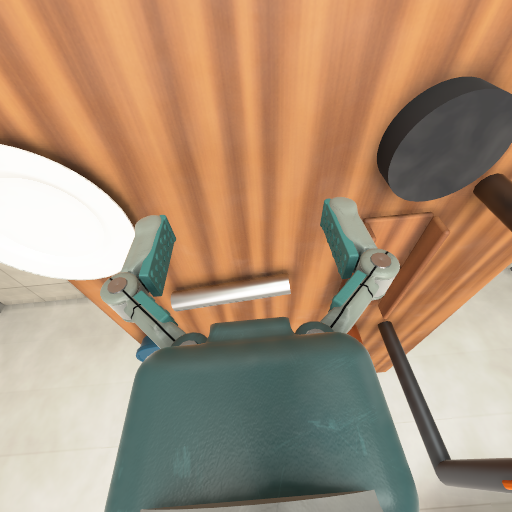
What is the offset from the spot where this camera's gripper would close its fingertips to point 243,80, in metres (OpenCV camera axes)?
(-0.005, -0.115, 0.072)

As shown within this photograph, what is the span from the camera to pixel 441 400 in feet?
4.231

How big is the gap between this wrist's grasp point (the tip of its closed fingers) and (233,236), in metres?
0.201

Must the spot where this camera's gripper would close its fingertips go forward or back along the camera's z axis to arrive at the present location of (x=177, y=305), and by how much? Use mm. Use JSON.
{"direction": "forward", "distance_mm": 263}

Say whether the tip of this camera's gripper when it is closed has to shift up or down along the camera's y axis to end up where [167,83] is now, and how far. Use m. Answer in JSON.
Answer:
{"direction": "up", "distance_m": 0.111}

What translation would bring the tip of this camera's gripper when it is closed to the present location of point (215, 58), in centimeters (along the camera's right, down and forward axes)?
(-2.4, -12.2, 6.1)

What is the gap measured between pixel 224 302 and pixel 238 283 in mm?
36

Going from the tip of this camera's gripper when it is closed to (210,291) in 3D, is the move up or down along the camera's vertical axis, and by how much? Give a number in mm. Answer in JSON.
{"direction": "down", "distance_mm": 71}

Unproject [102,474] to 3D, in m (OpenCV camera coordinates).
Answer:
(-0.724, 1.031, 1.194)

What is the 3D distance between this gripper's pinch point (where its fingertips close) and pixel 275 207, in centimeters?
17.4

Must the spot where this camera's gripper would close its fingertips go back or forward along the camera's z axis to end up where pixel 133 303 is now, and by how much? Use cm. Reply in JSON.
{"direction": "back", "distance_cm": 3.5}

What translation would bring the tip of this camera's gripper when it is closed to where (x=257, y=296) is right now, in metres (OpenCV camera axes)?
(0.007, 0.077, 0.254)

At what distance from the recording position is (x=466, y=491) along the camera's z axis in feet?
3.528

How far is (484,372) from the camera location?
135.7 cm

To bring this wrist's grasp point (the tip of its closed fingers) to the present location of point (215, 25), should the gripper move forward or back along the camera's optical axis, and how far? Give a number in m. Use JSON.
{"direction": "forward", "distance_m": 0.048}

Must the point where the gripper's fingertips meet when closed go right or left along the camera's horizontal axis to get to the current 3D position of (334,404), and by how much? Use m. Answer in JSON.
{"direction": "right", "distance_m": 0.020}

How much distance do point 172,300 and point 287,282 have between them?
0.175 metres

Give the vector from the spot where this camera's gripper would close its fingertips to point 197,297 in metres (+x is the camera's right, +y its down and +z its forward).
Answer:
(-0.083, 0.080, 0.259)

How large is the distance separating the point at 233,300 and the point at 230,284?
0.95 inches

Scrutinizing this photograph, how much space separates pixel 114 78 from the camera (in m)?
0.185
